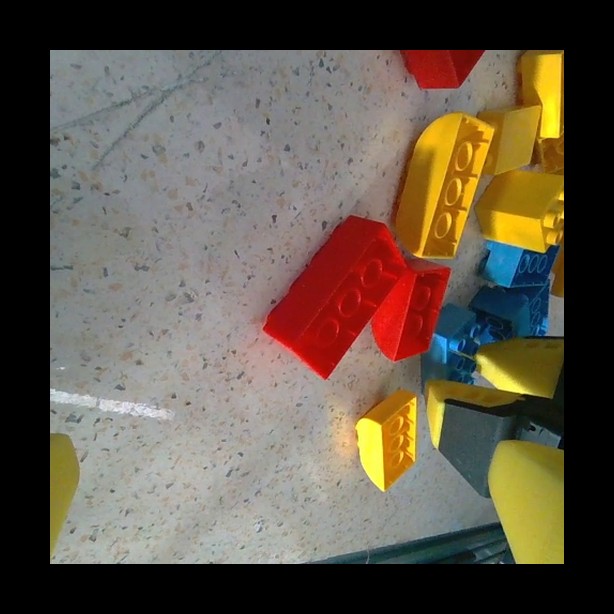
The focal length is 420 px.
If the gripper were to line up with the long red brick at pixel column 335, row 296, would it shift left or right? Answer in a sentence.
In the photo, the long red brick at pixel column 335, row 296 is found to the right of the gripper.
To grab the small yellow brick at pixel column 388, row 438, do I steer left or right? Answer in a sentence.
Aligning the TCP with the small yellow brick at pixel column 388, row 438 requires a shift to the right.
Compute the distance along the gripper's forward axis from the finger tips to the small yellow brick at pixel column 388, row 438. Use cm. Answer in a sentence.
Along the tool axis, the small yellow brick at pixel column 388, row 438 sits beyond the tool tip by 11.5cm.
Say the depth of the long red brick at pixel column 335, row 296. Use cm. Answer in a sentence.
The distance between the lens and the long red brick at pixel column 335, row 296 is 16.9cm.
